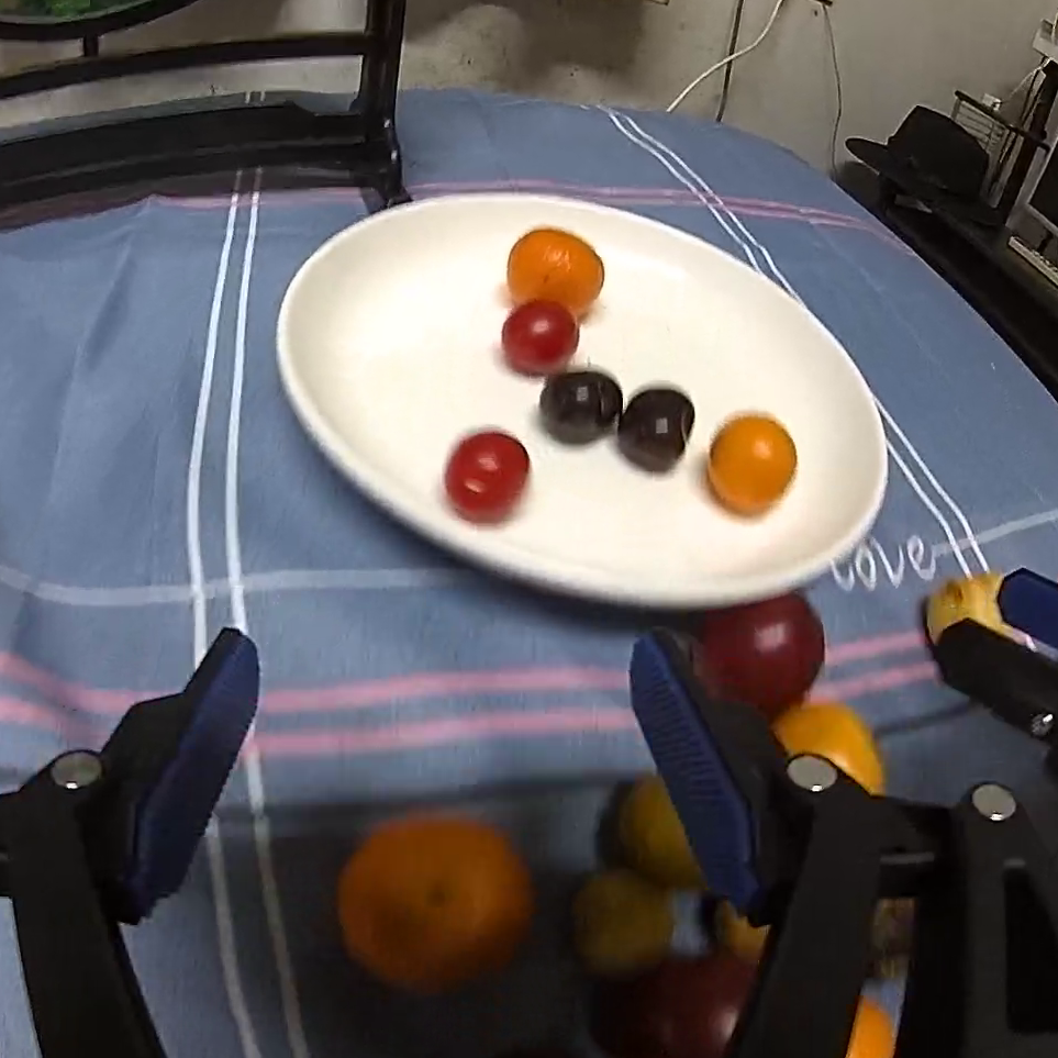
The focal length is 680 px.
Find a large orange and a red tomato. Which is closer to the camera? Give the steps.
Large orange: at (434, 903), depth ≈ 12.0 cm
Red tomato: at (487, 477), depth ≈ 20.5 cm
Comparison: 12.0 < 20.5
Closer to the camera: large orange
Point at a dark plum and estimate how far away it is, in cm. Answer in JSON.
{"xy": [761, 650], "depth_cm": 16.9}
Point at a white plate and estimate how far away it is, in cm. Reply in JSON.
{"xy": [399, 293], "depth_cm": 30.1}
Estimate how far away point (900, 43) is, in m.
0.90
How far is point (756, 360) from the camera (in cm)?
30.0
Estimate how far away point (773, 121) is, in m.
1.02
